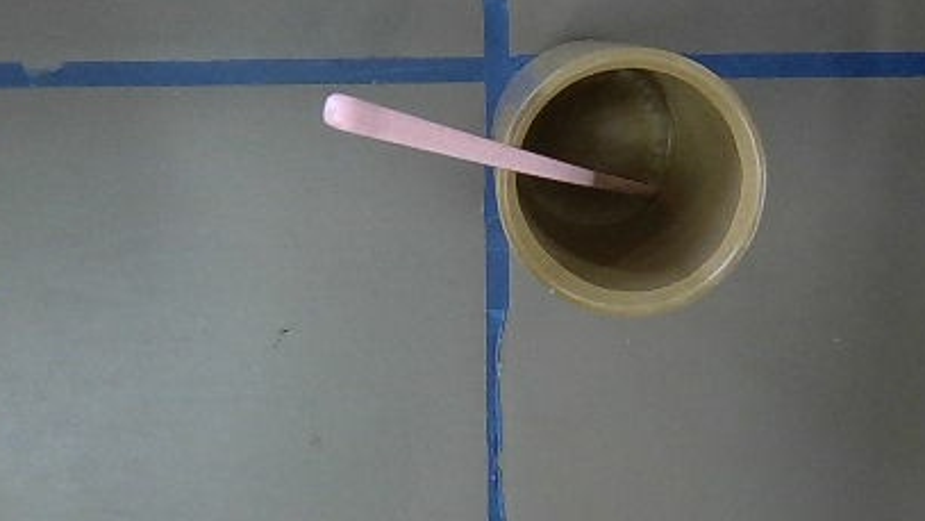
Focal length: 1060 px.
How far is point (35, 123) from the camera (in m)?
0.427
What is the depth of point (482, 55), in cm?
42.6
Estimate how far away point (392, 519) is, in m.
0.483
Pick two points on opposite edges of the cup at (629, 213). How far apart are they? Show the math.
Physical span ≈ 8.0 cm
Endpoints: (629, 46), (629, 315)
Apparent span = 315 - 46 = 269 px
